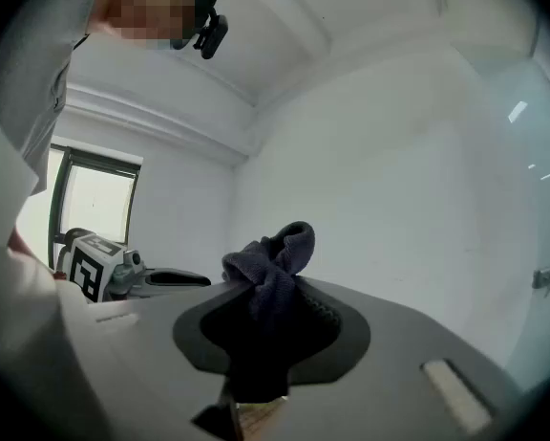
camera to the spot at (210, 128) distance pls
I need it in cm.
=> The estimated depth of the spot at (210, 128) from the camera is 114.6 cm.
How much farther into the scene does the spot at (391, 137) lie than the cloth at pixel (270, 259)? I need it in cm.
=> Along the optical axis, the spot at (391, 137) is offset behind the cloth at pixel (270, 259) by 52.9 cm.
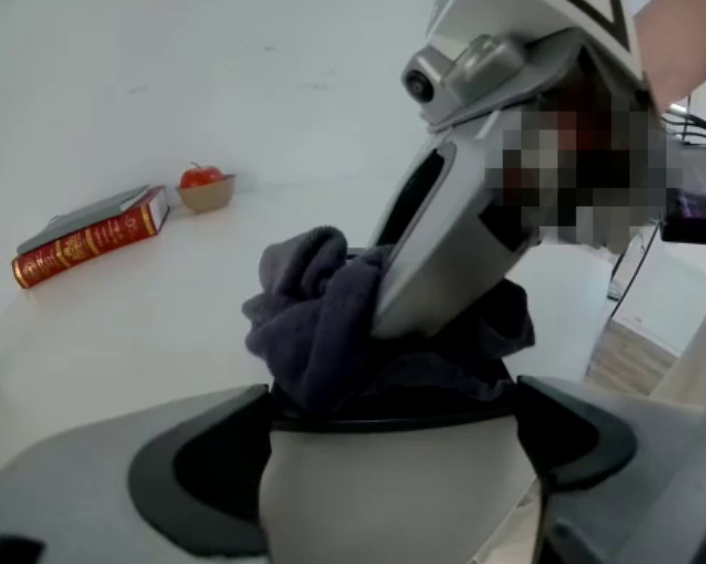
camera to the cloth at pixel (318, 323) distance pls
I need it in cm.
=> The estimated depth of the cloth at pixel (318, 323) from the camera is 10.5 cm.
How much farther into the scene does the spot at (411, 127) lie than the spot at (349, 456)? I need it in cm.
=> Along the optical axis, the spot at (411, 127) is offset behind the spot at (349, 456) by 53.4 cm.
